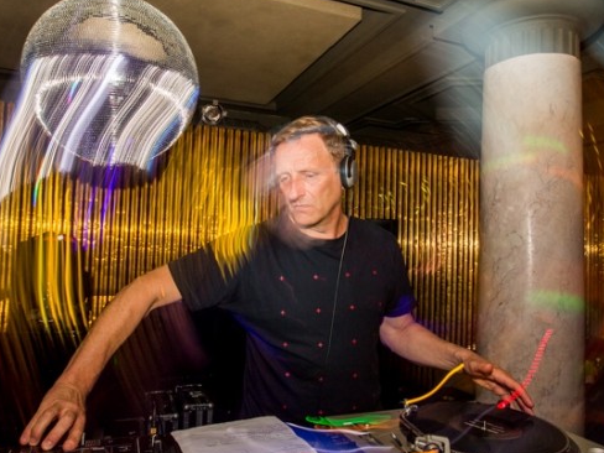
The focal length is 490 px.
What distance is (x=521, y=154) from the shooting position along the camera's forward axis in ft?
11.4

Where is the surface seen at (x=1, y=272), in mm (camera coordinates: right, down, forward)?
(-2218, 341, 3575)

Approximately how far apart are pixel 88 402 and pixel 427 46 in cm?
382

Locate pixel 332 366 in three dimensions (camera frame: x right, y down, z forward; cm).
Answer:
(11, 52, 185)

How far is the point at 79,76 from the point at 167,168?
1.91 metres

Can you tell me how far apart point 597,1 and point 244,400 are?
339cm

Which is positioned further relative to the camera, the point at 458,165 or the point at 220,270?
the point at 458,165

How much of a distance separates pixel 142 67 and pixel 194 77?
25cm

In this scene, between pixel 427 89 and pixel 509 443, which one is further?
pixel 427 89

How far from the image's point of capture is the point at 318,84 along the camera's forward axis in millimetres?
5372

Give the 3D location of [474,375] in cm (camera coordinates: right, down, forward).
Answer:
(55, 48, 159)

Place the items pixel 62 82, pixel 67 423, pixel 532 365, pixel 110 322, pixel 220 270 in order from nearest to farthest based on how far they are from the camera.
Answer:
1. pixel 67 423
2. pixel 110 322
3. pixel 220 270
4. pixel 62 82
5. pixel 532 365

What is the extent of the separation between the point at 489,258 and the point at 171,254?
2.50 meters

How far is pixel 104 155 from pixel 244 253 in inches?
49.2

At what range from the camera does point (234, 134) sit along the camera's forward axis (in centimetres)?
424

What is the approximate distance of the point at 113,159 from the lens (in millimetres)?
2877

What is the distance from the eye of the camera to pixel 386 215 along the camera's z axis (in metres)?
4.71

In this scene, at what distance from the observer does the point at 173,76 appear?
2.09 m

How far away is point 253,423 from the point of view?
1241 millimetres

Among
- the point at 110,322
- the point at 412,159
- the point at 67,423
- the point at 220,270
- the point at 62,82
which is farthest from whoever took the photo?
the point at 412,159

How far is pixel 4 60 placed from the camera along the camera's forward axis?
15.2ft

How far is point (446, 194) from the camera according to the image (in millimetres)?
5010

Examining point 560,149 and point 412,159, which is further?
point 412,159
